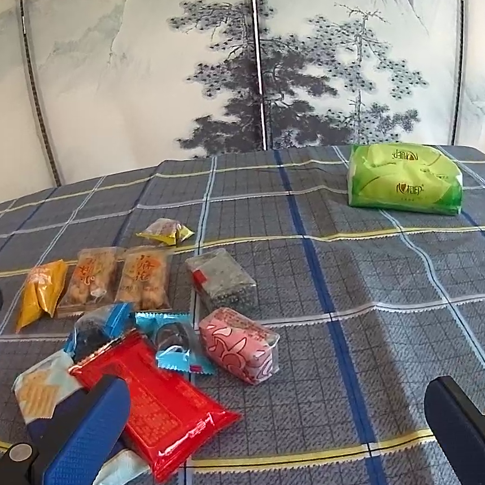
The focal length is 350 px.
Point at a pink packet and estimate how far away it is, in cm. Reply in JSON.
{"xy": [239, 345], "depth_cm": 20.5}
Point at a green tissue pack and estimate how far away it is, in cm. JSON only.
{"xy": [411, 177], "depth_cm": 36.1}
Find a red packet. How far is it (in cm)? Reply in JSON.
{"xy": [173, 419], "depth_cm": 18.0}
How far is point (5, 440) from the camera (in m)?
0.172
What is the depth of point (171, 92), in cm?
61.1
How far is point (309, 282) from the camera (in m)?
0.295
